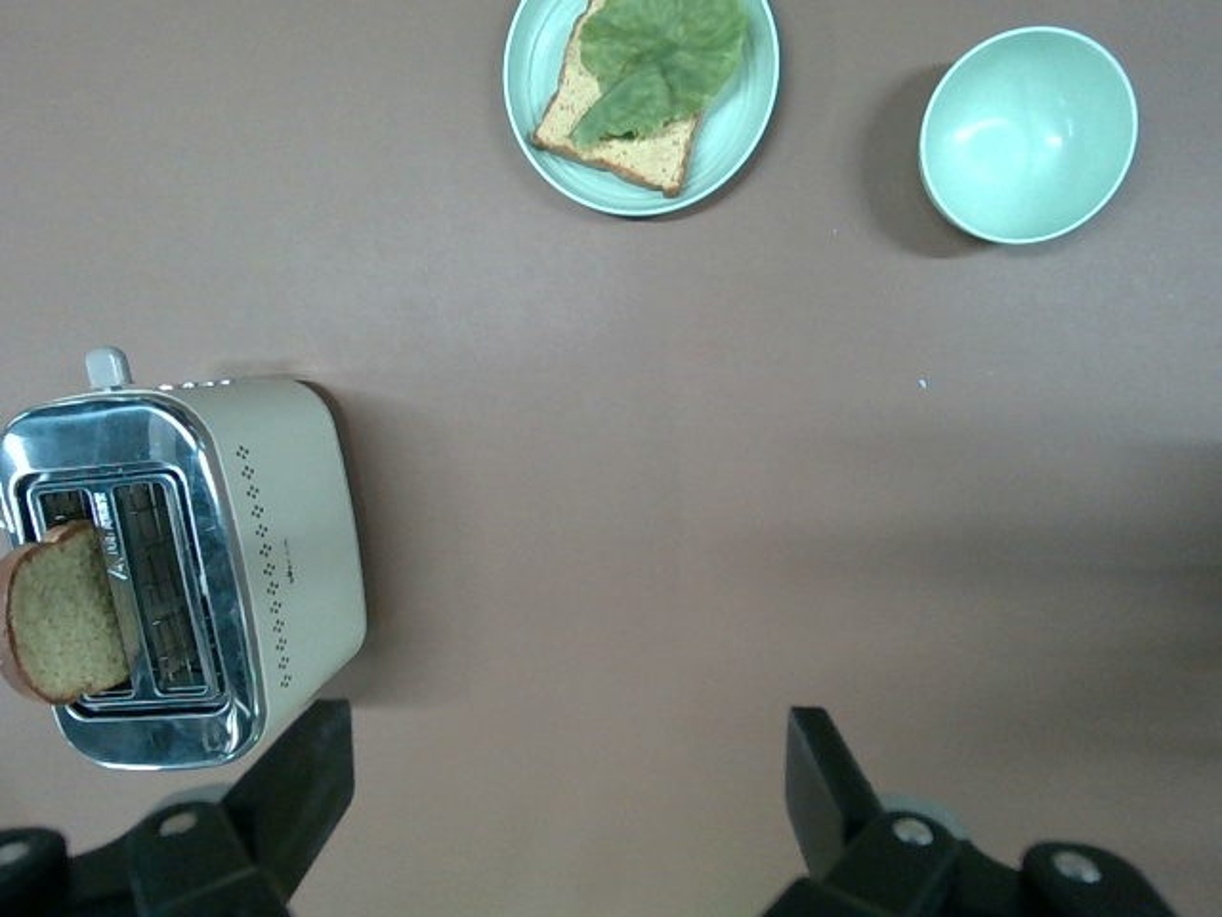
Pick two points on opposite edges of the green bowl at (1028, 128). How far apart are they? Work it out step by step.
Actual size: about 13.9 cm
Edges: (921, 135), (1137, 135)
Size in the image = 1137 - 921 = 216 px
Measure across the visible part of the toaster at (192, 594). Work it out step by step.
Actual size: about 24.8 cm
Edges: (154, 388), (224, 762)
Size in the image = sqrt((224 - 154)^2 + (762 - 388)^2) = 380 px
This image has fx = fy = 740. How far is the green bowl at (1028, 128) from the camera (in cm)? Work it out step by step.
Depth = focal length * actual size / size in the image = 740 * 13.9 / 216 = 47.6 cm
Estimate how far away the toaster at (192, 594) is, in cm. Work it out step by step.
Depth = focal length * actual size / size in the image = 740 * 24.8 / 380 = 48.3 cm
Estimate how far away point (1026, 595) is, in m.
0.580
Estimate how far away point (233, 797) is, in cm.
11.6
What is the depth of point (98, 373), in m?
0.495
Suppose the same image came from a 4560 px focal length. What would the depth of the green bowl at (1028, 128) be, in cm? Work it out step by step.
Depth = focal length * actual size / size in the image = 4560 * 13.9 / 216 = 293.4 cm
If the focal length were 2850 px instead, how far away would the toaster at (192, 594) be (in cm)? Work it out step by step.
Depth = focal length * actual size / size in the image = 2850 * 24.8 / 380 = 186.0 cm
